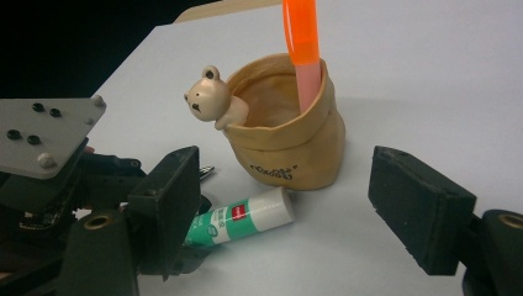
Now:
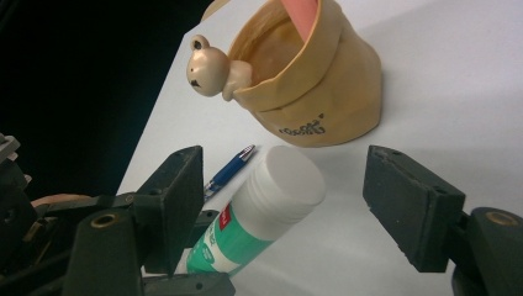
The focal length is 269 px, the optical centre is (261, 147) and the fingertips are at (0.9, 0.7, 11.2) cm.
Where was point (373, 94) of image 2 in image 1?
[337, 159]
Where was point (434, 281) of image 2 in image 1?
out of view
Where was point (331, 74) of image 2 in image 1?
[315, 138]
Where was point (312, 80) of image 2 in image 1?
[301, 139]
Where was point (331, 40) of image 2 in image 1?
[323, 112]
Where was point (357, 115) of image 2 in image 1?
[321, 173]
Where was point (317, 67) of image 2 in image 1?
[308, 130]
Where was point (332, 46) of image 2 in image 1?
[323, 117]
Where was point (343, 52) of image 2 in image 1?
[328, 123]
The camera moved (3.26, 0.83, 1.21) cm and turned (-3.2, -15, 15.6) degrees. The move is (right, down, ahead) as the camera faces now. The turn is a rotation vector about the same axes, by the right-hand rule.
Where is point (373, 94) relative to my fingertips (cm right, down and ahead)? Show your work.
In image 1: (337, 159)
Lens distortion: small
With the camera's turn undone = (337, 159) rotated by (3.2, 15, -15.6) degrees = (419, 111)
Disparity in x = 419 − 373 = 46 px
Pixels from centre = 419 − 261 = 158 px
Depth = (focal length × move right − pixels from centre × move ahead) / disparity = (269 × 3.26 − 158 × 1.21) / 46 = (876.94 − 191.18) / 46 = 685.76 / 46 = 14.9 cm
Right of the camera = (x − centre x) × depth / focal length = (373 − 261) × 14.9 / 269 = 6.2 cm
Down from the camera = (y − centre y) × depth / focal length = (94 − 147) × 14.9 / 269 = -2.9 cm
From the fingertips = (right, down, depth) − fingertips = (6.2, -2.9, 14.9) − (0.9, 0.7, 11.2) = (5.3, -3.6, 3.7) cm
Would the fingertips close on that exact spot? no
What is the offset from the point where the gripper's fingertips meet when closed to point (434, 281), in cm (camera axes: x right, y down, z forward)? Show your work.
In image 1: out of view, so can't triangulate
Depth by eye ≈ 11.6 cm
Right of the camera ≈ 7.6 cm
Down from the camera ≈ 5.9 cm
From the fingertips = (right, down, depth) − fingertips = (7.6, 5.9, 11.6) − (0.9, 0.7, 11.2) = (6.7, 5.2, 0.4) cm
Would the fingertips close on that exact spot? no
